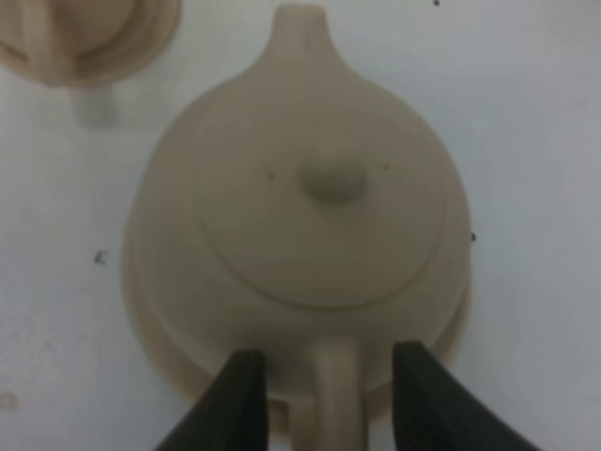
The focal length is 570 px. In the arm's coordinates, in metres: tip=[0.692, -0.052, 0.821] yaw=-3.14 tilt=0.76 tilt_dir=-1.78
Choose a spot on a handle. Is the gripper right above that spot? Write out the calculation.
Handle: at (334, 408)
Going straight down, the gripper lands at: (314, 369)
Offset right in the picture ≈ 0.003 m
Offset up in the picture ≈ -0.007 m
Picture right, in the arm's axes = (cos(yaw), sin(yaw)) = (cos(-3.14), sin(-3.14)) = (-1.000, -0.002)
Picture up, in the arm's axes = (-sin(yaw), cos(yaw)) = (0.002, -1.000)
Move = offset right · picture right + offset up · picture up = 0.003 · (-1.000, -0.002) + (-0.007) · (0.002, -1.000) = (-0.003, 0.007) m
Target = tip + move = (0.692, -0.052) + (-0.003, 0.007) = (0.689, -0.045) m
Distance to move = √((-0.003)² + 0.007²) = 0.008 m
Lined up (within 0.02 m)? 0.008 < 0.02, so yes
